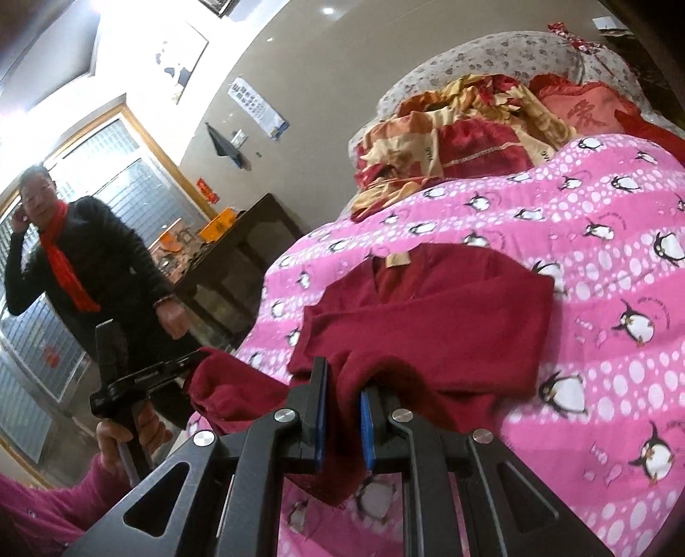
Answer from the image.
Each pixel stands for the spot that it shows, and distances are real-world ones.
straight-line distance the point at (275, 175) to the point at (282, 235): 0.5m
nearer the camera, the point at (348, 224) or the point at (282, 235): The point at (348, 224)
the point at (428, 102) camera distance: 0.7m
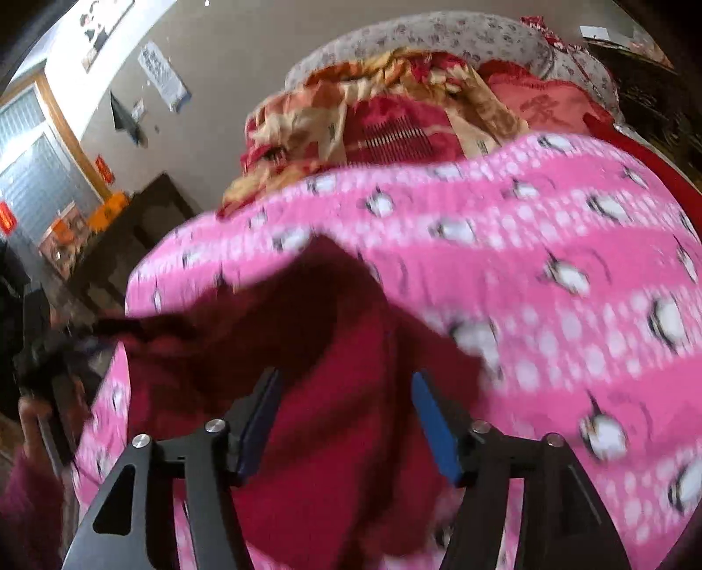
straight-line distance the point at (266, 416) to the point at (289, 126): 0.7m
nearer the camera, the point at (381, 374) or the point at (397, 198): The point at (381, 374)
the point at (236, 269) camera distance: 0.3m
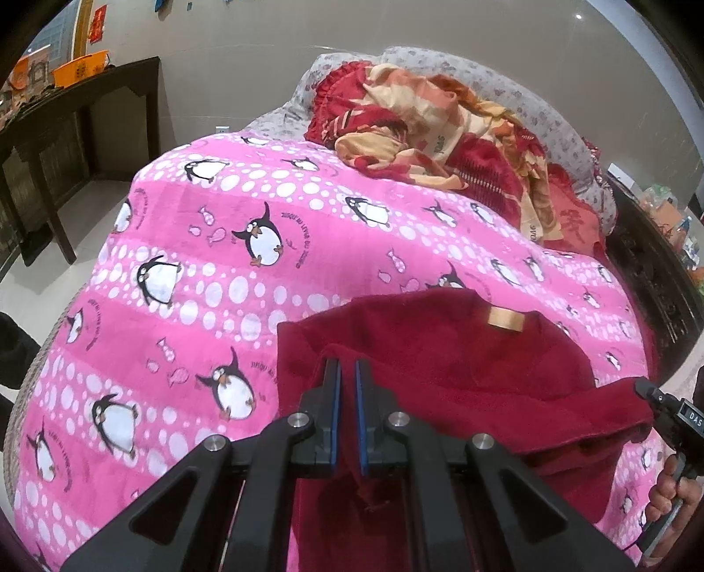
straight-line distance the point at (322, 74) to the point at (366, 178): 0.6m
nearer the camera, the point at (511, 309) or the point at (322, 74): The point at (511, 309)
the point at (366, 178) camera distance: 0.3m
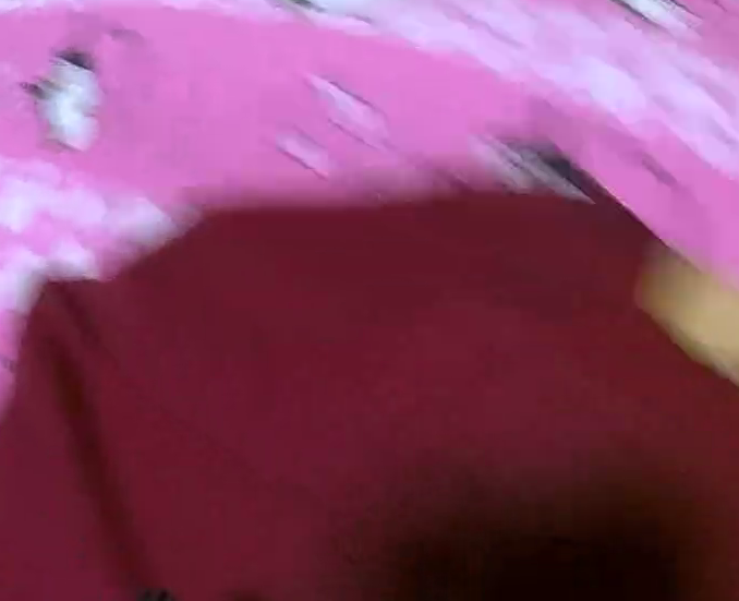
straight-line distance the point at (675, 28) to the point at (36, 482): 0.3m
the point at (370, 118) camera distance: 0.2m
